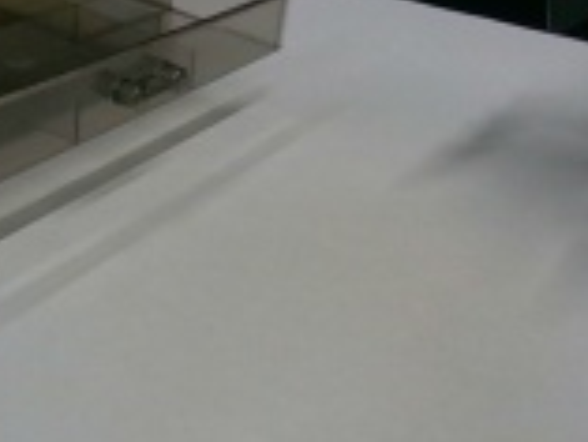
Need depth of pixel <406, 402> from the camera.
A) 25 centimetres B) 16 centimetres
A
Report the depth value at pixel <5, 249>.
A) 17 centimetres B) 29 centimetres
B
Which has the larger depth value, pixel <219, 410> or pixel <365, 39>?
A) pixel <219, 410> B) pixel <365, 39>
B
Can you estimate how far pixel <219, 410> is from pixel <365, 39>?
A) 36 centimetres B) 62 centimetres
A
Can you measure pixel <5, 249> to pixel <406, 402>?
A) 15 centimetres B) 24 centimetres
A
Tell me if pixel <406, 177> is farther away than pixel <507, 80>.
A) Yes B) No
B
Looking at this photo, what's the depth of pixel <260, 46>?
A) 39 centimetres B) 6 centimetres C) 21 centimetres D) 11 centimetres
A
